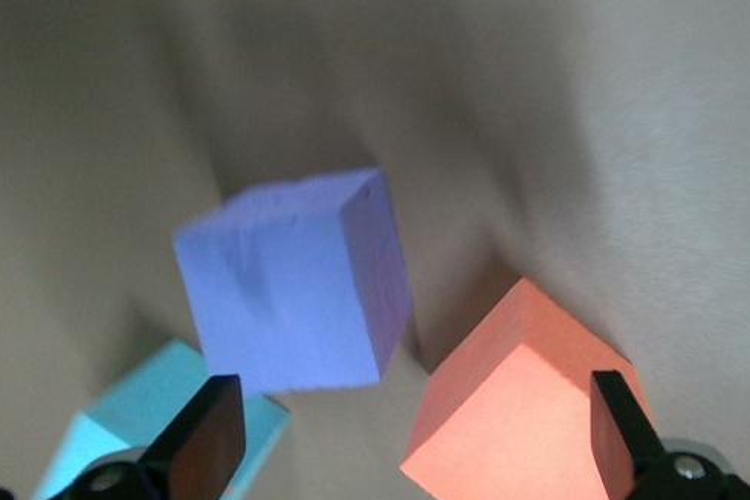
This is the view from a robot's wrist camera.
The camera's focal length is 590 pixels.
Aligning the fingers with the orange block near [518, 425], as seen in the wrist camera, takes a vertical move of 25 mm down.
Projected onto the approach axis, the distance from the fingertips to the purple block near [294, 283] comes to 24 mm.
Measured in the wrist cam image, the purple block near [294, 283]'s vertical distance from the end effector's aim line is 20 mm up.
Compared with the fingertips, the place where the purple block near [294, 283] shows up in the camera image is higher.
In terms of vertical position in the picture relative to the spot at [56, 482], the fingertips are further up.
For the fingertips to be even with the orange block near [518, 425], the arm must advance 18 mm.
